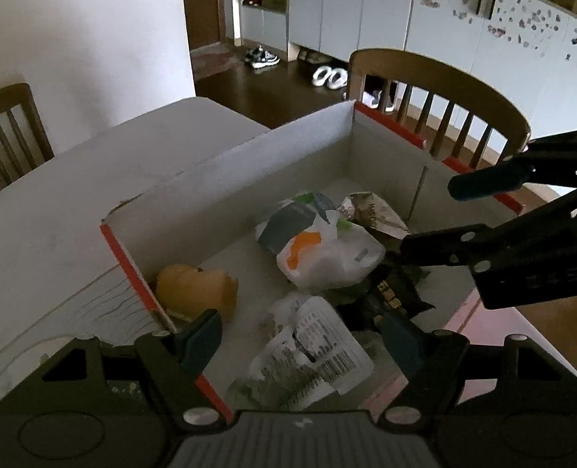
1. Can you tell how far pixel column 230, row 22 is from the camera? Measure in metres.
2.605 m
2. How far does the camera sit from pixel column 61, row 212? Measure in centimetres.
38.7 cm
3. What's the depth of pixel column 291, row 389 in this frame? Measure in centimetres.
22.1 cm
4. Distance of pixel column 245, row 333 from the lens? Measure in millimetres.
287 mm
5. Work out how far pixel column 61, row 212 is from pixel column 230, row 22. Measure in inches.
114.2 in
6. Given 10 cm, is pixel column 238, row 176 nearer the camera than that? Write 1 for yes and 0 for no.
0
